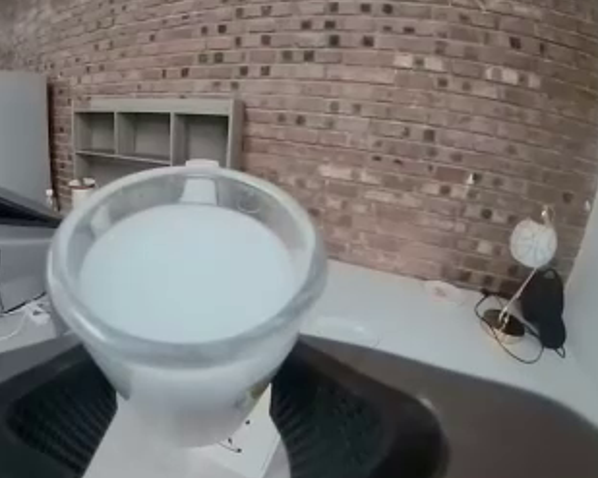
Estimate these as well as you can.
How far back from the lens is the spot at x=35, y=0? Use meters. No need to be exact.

0.95 meters

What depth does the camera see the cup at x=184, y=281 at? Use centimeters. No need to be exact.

6 centimeters

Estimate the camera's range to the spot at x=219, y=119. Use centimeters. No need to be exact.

106 centimeters

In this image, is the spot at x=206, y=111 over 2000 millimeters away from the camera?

No

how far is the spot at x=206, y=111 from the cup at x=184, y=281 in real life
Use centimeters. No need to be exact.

105 centimeters

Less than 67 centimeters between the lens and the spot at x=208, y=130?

No

